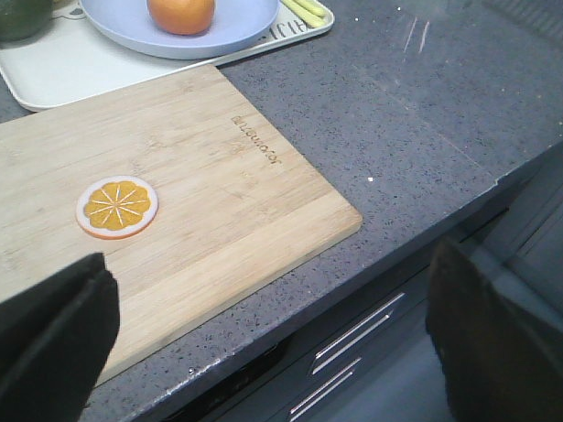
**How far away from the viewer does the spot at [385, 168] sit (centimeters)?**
41.8 cm

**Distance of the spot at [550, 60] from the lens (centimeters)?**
56.6 cm

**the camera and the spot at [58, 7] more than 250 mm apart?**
yep

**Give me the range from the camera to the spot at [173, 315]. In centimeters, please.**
29.3 cm

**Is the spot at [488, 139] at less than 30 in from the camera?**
yep

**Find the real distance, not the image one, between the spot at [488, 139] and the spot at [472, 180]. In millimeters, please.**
68 mm

